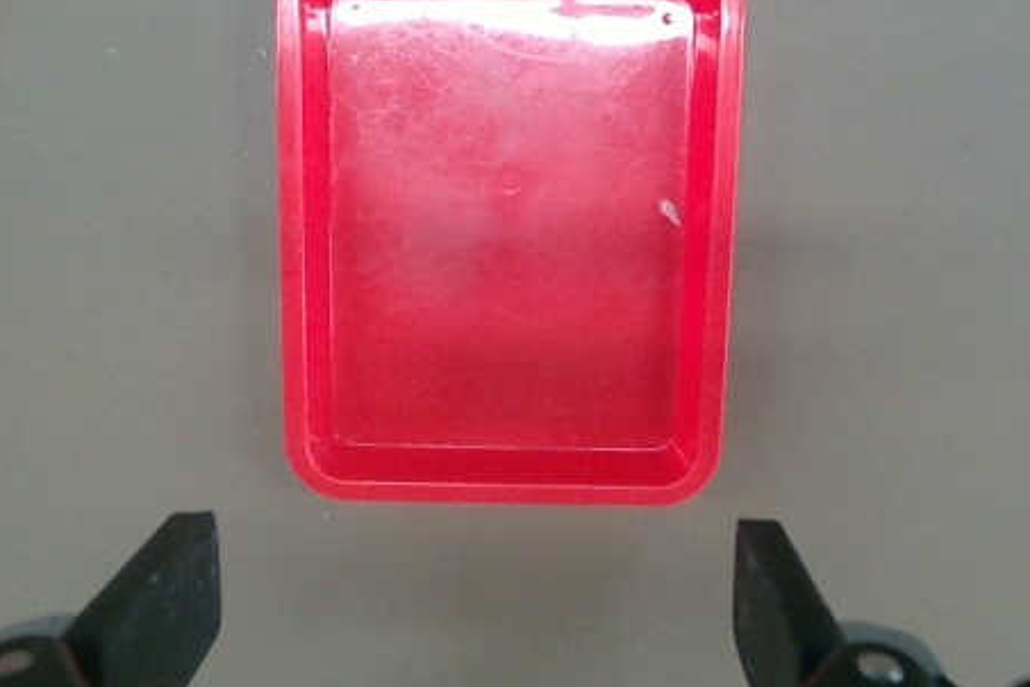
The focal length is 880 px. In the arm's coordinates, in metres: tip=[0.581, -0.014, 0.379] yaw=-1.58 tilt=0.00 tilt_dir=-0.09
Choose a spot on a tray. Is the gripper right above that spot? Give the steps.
Tray: at (510, 219)
Spot straight below the gripper: (521, 246)
Error right in the picture ≈ -0.006 m
Error up in the picture ≈ 0.017 m
Picture right, in the arm's axes = (cos(yaw), sin(yaw)) = (cos(-1.58), sin(-1.58)) = (-0.009, -1.000)
Picture up, in the arm's axes = (-sin(yaw), cos(yaw)) = (1.000, -0.009)
Move = error right × picture right + error up × picture up = -0.006 × (-0.009, -1.000) + 0.017 × (1.000, -0.009) = (0.017, 0.006) m
Goal = tip + move = (0.581, -0.014) + (0.017, 0.006) = (0.598, -0.008) m
Distance to move = √(0.017² + 0.006²) = 0.018 m
Lined up (within 0.02 m)? 0.018 < 0.02, so yes
